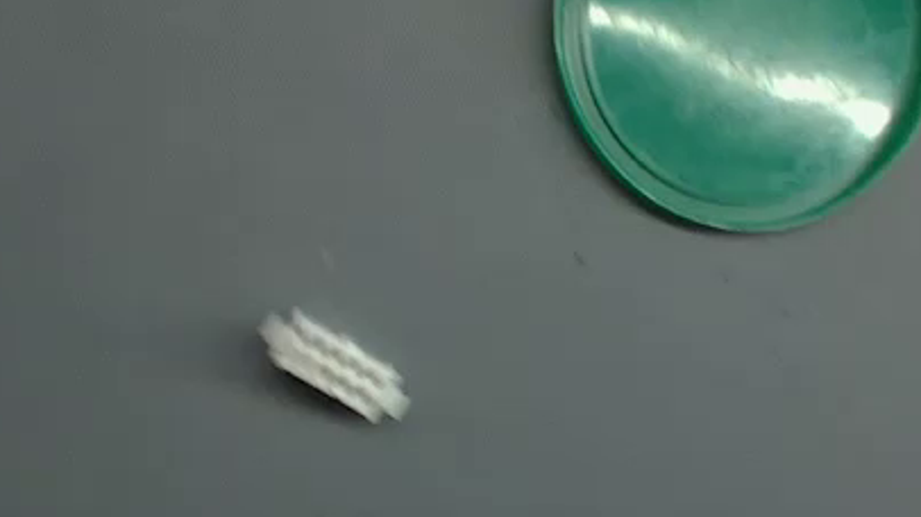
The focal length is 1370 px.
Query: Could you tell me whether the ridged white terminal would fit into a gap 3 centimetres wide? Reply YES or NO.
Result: YES.
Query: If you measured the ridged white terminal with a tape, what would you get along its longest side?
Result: About 3.6 centimetres.
